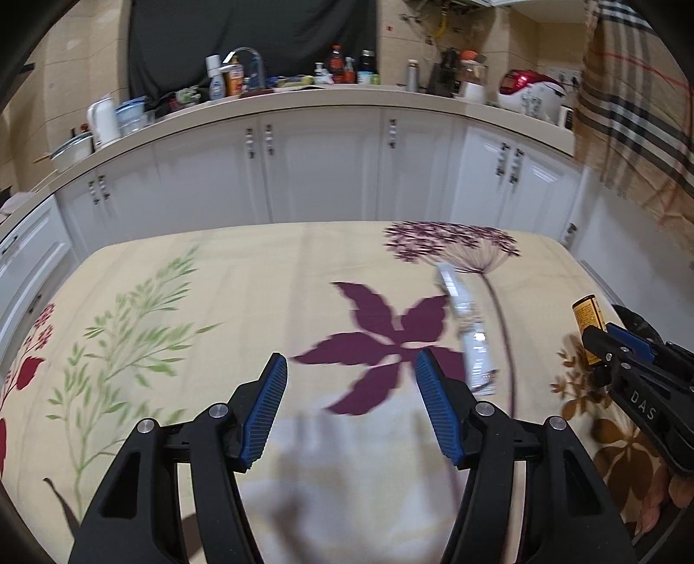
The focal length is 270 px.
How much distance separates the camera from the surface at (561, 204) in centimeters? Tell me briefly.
Around 50.6 cm.

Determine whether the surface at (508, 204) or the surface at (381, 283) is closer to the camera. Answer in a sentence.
The surface at (381, 283) is nearer the lens.

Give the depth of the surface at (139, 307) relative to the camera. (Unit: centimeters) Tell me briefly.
Looks like 20.0 cm.

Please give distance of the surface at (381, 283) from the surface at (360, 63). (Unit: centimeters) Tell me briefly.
Roughly 148.9 cm in a straight line.

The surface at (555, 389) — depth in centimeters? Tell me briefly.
Close to 14.1 cm.

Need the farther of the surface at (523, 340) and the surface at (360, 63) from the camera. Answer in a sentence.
The surface at (360, 63) lies farther out.

